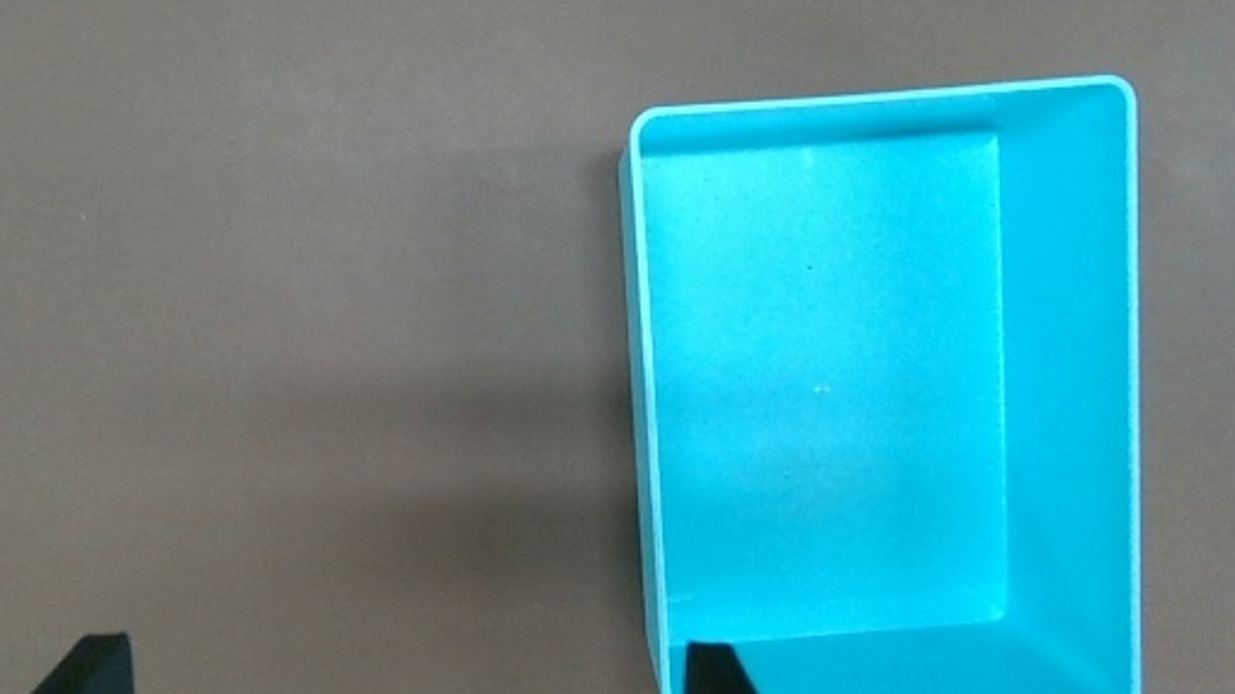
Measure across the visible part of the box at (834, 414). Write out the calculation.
Real span ≈ 24.6 cm
Opposite edges: (637, 426), (1136, 398)
Span in pixels = √((1136 − 637)² + (426 − 398)²) = 500 px
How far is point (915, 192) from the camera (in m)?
0.54
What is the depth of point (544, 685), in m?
0.57
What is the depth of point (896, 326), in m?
0.55
